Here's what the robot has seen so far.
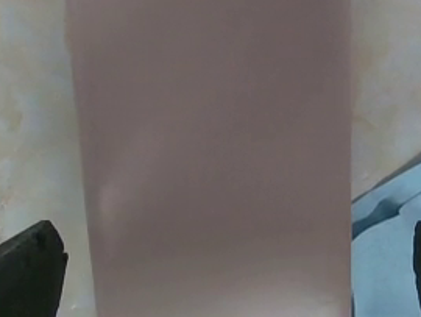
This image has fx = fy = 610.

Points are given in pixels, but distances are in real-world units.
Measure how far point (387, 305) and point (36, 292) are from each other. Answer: They're about 10.9 centimetres apart.
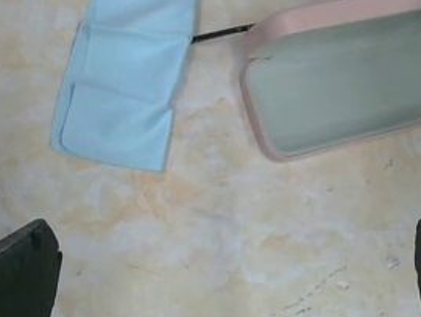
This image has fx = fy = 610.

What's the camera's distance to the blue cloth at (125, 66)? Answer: Approximately 37.7 centimetres.
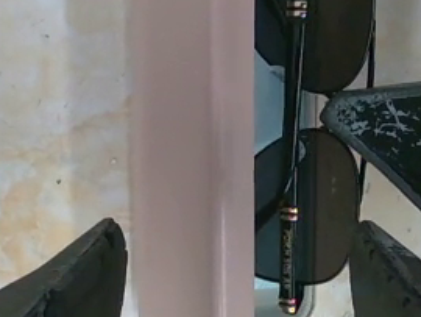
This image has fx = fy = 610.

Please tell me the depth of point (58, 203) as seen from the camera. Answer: Estimated at 25.4 centimetres.
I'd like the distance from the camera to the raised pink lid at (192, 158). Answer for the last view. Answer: Its depth is about 18.9 centimetres.
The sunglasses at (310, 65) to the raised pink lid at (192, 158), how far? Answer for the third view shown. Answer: I get 5.2 centimetres.
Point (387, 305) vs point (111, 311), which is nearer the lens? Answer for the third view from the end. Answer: Point (111, 311).
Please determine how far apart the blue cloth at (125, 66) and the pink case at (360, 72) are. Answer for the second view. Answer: approx 16.2 centimetres
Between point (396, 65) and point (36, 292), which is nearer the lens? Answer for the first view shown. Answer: Going with point (36, 292).
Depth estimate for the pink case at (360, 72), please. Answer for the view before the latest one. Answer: 41.8 centimetres, roughly.
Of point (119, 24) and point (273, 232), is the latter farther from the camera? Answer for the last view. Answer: no
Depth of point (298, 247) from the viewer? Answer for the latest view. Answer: Roughly 21.4 centimetres.
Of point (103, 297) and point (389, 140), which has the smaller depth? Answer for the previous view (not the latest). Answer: I'd say point (103, 297).
